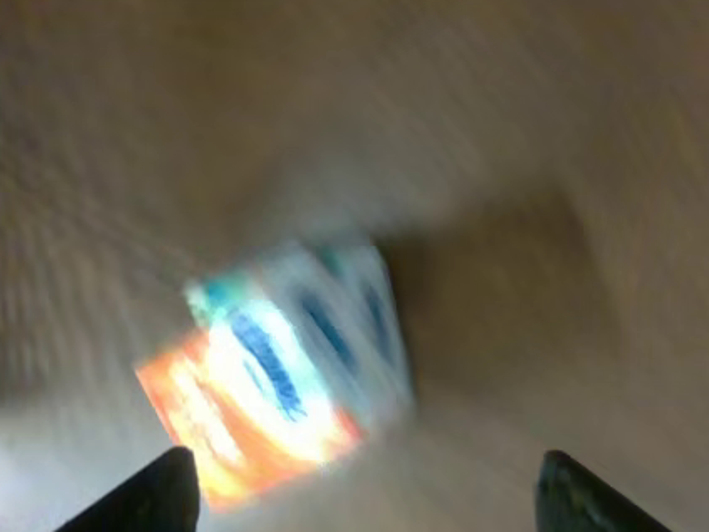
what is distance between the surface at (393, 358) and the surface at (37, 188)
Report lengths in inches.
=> 10.3 in
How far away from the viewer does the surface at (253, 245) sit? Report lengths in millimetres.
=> 219 mm
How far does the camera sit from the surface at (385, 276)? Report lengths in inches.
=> 7.0 in
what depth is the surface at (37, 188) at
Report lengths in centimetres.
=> 32.3 cm
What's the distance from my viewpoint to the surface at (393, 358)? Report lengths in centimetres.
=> 17.3 cm
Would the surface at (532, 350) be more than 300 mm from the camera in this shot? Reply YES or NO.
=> NO
